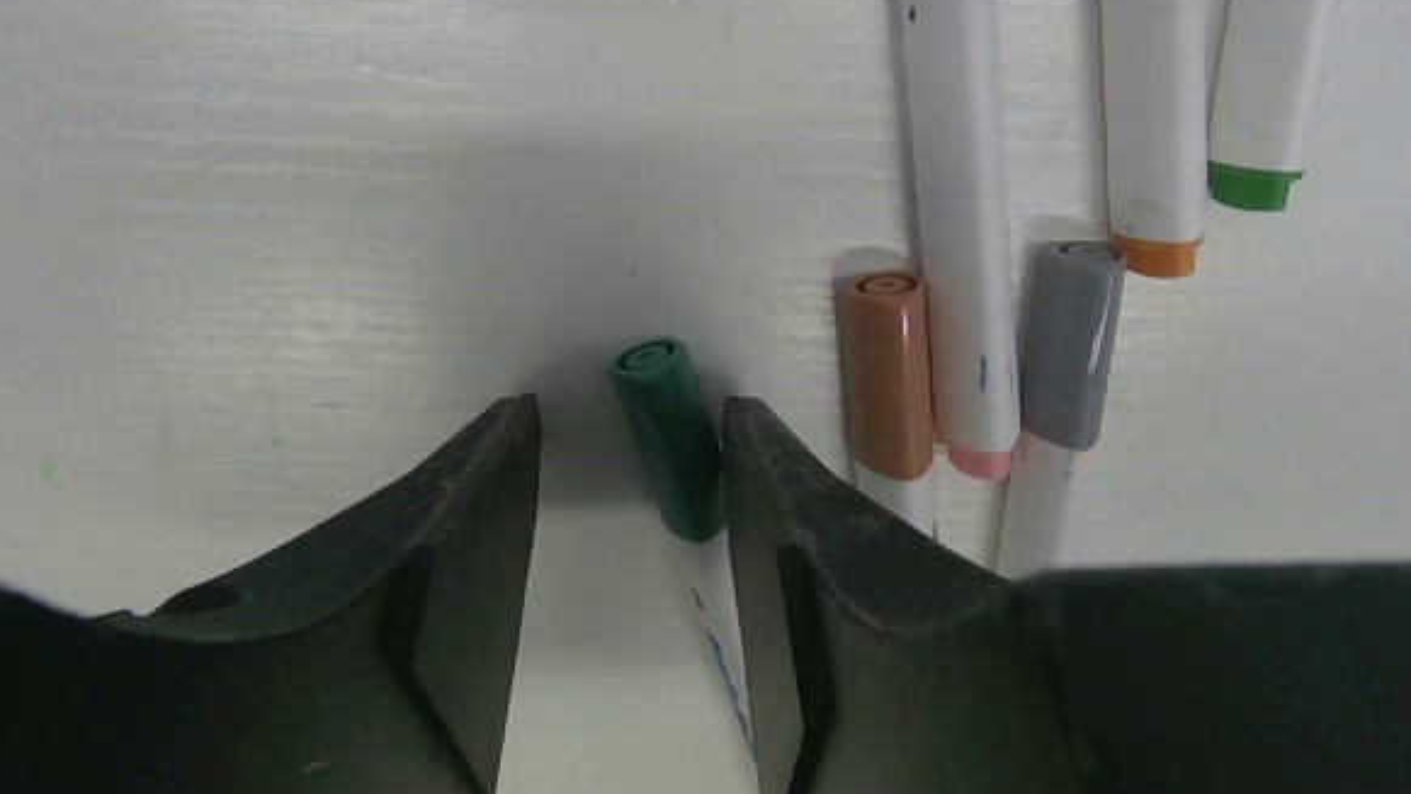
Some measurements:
Query: hey which is further back, the grey cap at <1072, 341> or the green-capped pen at <715, 642>
Result: green-capped pen
Query: Roughly how long would you say the brown cap at <885, 375> is in millimetres? Number only.
Result: 32
Query: What's the distance to the green cap at <666, 438> from the camera position in millimetres? Number only.
Result: 142
